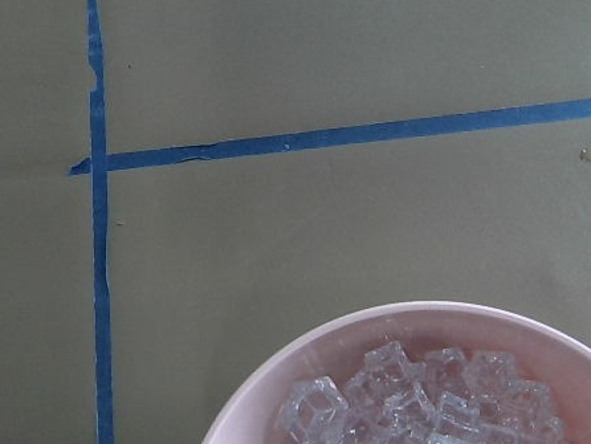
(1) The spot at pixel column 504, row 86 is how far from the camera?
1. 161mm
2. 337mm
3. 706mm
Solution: 2
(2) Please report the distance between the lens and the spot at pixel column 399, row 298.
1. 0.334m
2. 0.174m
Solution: 1
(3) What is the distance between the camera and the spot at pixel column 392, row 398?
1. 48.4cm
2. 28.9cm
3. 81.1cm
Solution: 2
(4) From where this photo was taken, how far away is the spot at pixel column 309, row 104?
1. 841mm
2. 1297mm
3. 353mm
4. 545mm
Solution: 3
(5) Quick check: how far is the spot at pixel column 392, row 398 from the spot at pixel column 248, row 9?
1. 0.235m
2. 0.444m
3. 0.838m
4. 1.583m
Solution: 1
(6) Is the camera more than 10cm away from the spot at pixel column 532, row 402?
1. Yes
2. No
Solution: 1
